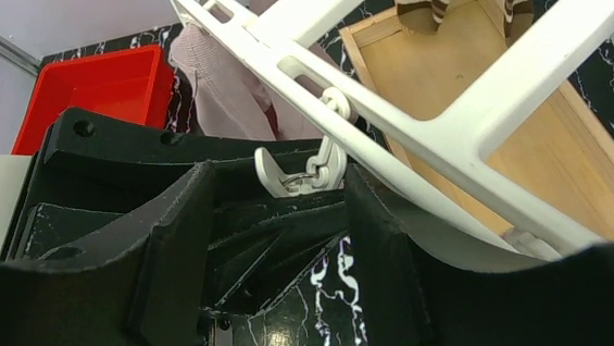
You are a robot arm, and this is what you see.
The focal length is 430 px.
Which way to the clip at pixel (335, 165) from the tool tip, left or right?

right

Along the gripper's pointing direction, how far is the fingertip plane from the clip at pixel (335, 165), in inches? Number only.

0.3

